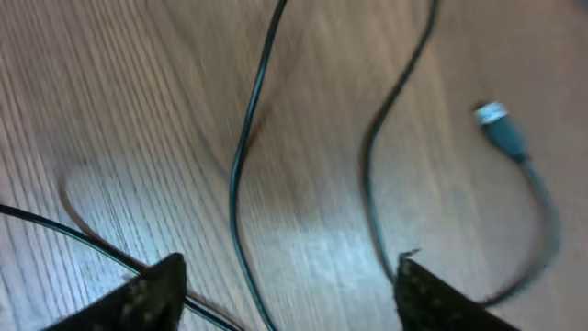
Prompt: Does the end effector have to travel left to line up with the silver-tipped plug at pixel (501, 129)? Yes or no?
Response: No

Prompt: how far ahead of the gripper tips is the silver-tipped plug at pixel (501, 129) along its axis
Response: 13.0 cm

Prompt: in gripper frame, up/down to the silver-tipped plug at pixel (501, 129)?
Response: Up by 0.3 cm

